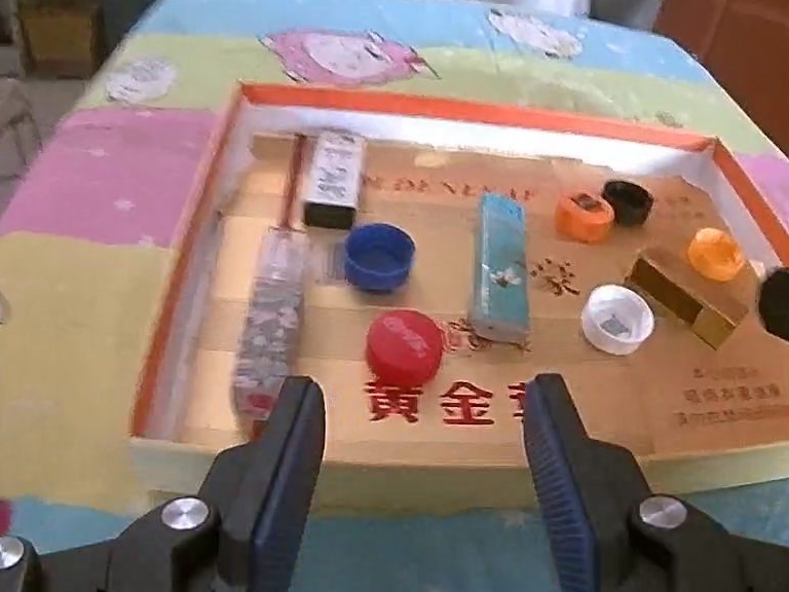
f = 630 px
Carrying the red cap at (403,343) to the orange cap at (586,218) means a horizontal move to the right in the frame.
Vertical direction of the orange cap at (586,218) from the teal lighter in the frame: up
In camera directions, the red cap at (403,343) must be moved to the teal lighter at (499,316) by 3.8cm right, 0.8cm up and 1.7cm forward.
